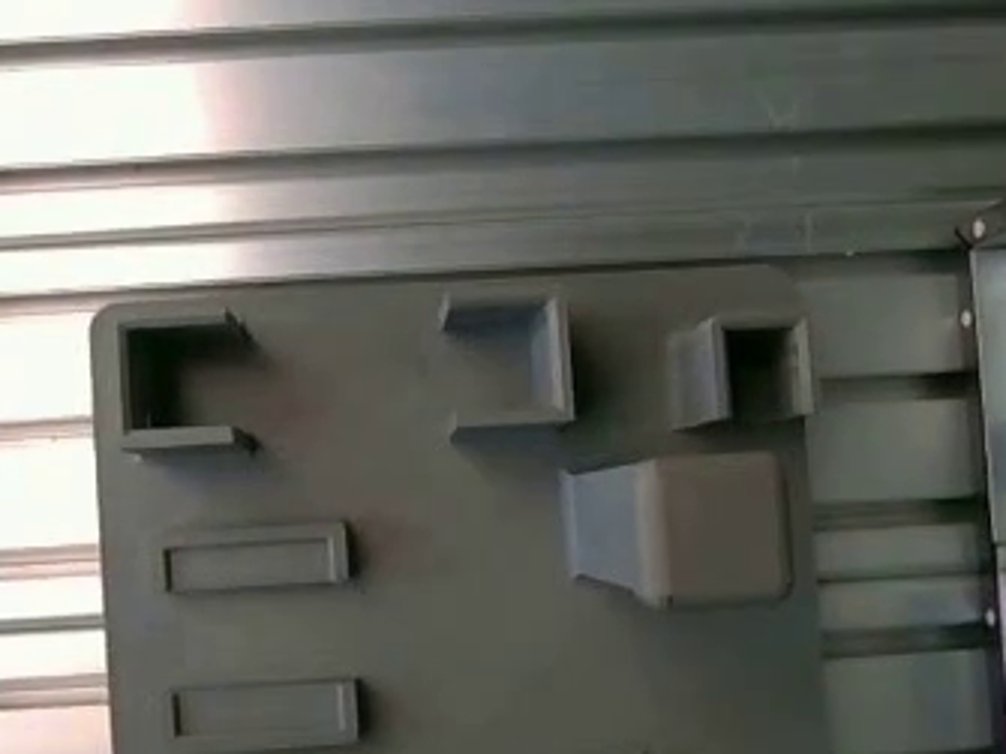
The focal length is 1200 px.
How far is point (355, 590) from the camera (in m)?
0.36
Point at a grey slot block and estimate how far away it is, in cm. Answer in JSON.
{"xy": [671, 527], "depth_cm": 22.6}
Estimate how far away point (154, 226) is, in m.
0.37
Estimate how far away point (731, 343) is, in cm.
34.4
